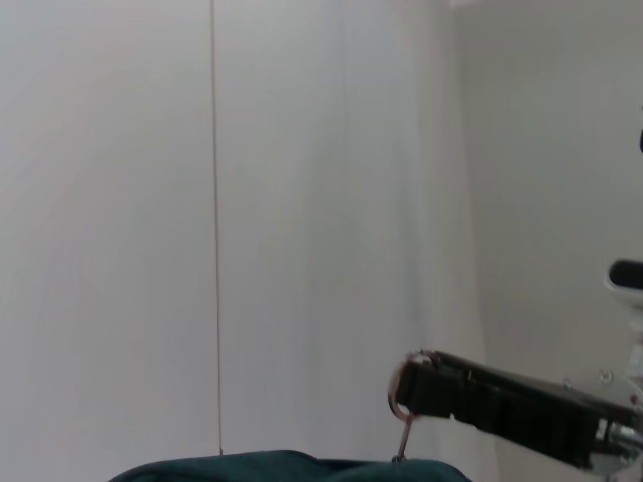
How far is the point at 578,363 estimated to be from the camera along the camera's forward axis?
1.530 meters

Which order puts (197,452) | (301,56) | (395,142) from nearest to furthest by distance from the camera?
(197,452) < (301,56) < (395,142)

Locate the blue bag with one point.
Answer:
(292, 467)

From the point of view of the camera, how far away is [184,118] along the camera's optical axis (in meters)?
0.666

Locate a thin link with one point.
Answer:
(404,440)

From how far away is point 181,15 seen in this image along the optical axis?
0.688 metres

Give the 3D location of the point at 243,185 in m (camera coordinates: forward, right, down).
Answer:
(0.746, -0.087, -0.072)

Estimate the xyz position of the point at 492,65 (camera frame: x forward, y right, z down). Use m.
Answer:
(1.759, 0.507, -0.509)

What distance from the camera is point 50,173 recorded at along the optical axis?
507 mm

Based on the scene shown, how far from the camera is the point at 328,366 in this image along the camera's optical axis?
86.7 cm

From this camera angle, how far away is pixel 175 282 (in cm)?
61.8

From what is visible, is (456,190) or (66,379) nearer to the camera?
(66,379)

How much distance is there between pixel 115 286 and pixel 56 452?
14.4 cm

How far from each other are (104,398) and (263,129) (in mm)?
412

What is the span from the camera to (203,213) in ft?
2.203

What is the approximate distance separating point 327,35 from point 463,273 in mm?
765

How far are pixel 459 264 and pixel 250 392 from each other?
934 mm

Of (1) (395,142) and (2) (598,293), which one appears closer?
(1) (395,142)

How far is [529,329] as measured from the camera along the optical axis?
1592 millimetres
